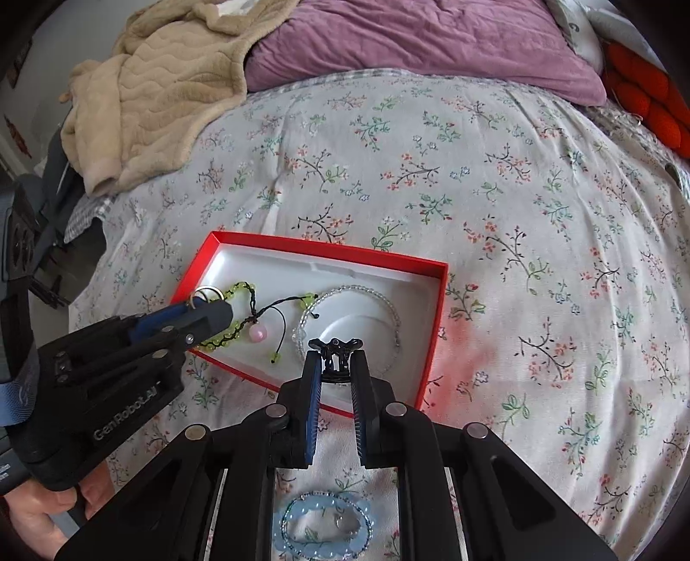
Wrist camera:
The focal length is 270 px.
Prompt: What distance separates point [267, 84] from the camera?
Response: ~427mm.

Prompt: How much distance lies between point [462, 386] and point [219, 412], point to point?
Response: ~179mm.

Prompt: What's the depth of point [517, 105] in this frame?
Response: ~225mm.

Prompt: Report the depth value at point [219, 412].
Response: ~178mm.

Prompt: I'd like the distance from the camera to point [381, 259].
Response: ~156mm.

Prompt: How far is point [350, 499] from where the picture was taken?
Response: ~133mm.

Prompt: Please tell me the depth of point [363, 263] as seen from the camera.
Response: ~166mm.

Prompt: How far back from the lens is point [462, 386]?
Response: ~152mm.

